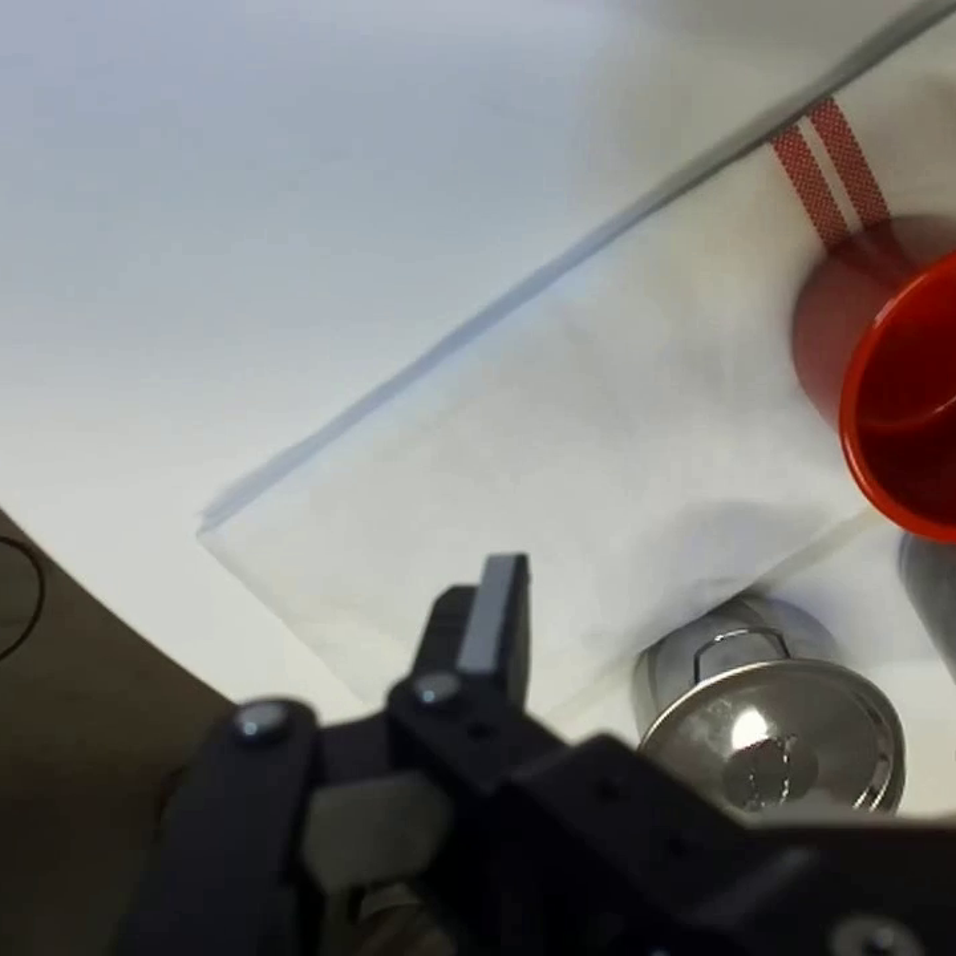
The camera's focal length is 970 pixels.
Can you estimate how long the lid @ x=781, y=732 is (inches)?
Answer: 3.7
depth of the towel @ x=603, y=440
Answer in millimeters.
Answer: 362
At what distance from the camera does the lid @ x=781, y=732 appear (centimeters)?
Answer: 35.8
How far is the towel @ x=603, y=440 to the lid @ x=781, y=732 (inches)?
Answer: 5.0
